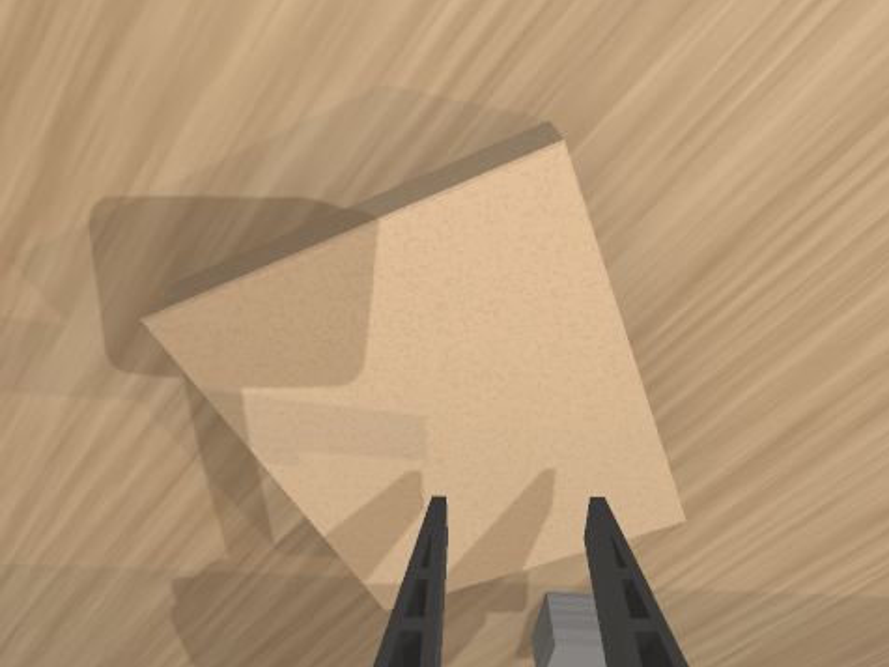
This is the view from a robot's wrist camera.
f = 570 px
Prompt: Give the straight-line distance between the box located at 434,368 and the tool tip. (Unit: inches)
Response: 1.8 inches

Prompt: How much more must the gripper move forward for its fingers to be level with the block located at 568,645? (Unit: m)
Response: 0.023 meters

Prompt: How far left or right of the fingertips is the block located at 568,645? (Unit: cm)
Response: 2.5 centimeters right

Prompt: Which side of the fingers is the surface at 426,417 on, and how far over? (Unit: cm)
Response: 2.5 centimeters left

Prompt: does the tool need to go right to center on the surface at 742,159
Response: yes

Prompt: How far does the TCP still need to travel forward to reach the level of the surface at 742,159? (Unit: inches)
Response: 2.0 inches

